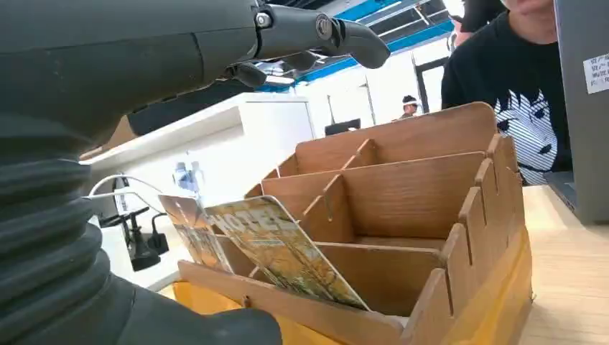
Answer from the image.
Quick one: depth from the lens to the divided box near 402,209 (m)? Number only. 0.219
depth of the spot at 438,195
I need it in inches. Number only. 8.0
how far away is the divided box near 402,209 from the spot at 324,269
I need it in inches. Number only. 5.1
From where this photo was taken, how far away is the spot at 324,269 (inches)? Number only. 4.2
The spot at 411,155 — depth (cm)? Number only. 25.6
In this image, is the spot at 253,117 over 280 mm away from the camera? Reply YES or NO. YES
